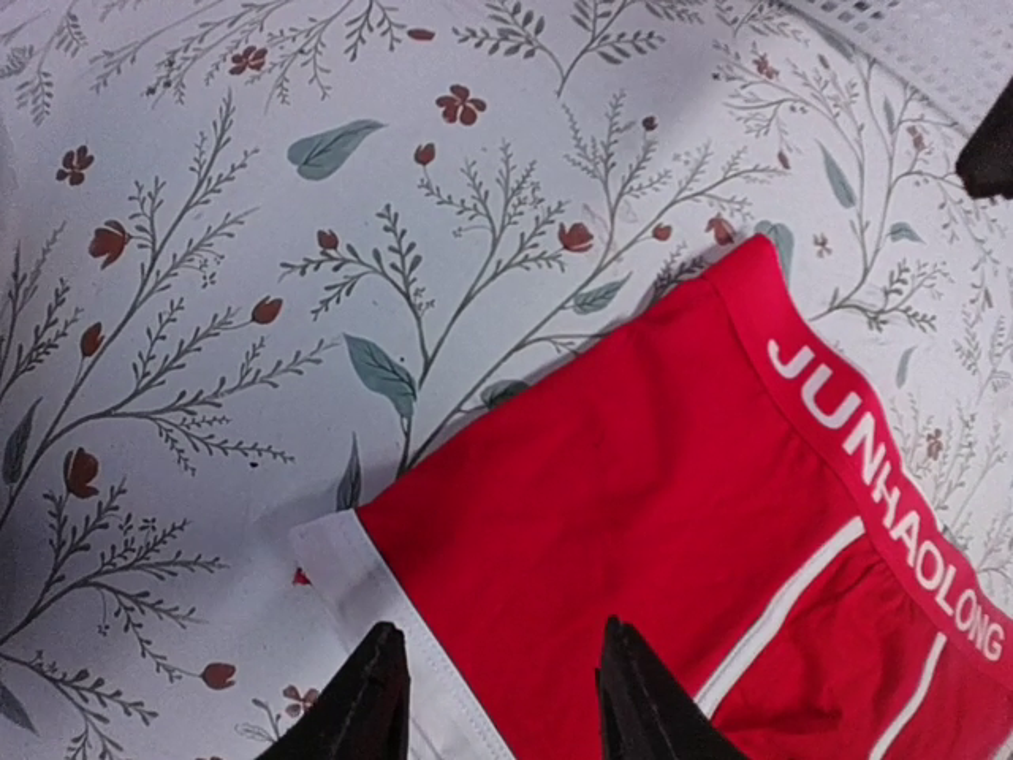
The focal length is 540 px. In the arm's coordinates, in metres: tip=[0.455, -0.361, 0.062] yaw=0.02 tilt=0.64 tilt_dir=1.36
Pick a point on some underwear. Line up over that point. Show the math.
Underwear: at (698, 483)
Spot straight below the gripper: (475, 590)
Error right in the picture ≈ 0.068 m
Error up in the picture ≈ 0.028 m
Picture right, in the arm's axes = (cos(yaw), sin(yaw)) = (cos(0.02), sin(0.02)) = (1.000, 0.020)
Picture up, in the arm's axes = (-sin(yaw), cos(yaw)) = (-0.020, 1.000)
Move = error right × picture right + error up × picture up = 0.068 × (1.000, 0.020) + 0.028 × (-0.020, 1.000) = (0.067, 0.029) m
Target = tip + move = (0.455, -0.361) + (0.067, 0.029) = (0.522, -0.332) m
Distance to move = √(0.067² + 0.029²) = 0.073 m
Lined up already (within 0.02 m)? 0.073 ≥ 0.02, so no
